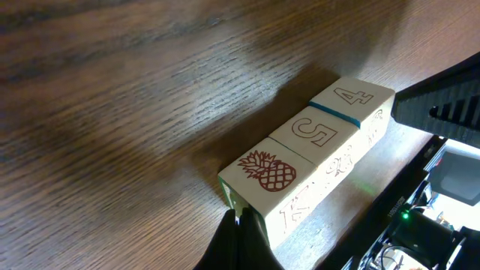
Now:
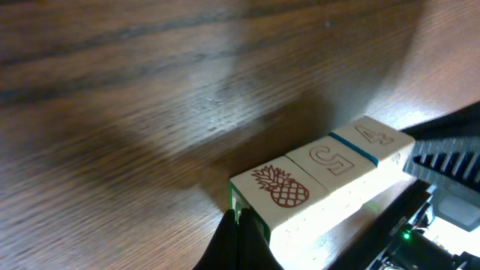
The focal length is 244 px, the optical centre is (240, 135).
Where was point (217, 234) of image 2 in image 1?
on the gripper
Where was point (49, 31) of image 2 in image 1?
out of view
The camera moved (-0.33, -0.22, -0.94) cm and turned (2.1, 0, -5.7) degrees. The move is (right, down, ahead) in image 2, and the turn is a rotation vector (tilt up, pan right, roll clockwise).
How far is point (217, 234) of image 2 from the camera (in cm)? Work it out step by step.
In image 1: it moves with the camera, so can't triangulate
Depth ≈ 7.2 cm
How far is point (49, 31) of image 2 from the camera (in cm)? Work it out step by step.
In image 1: out of view, so can't triangulate
Depth ≈ 5.0 cm
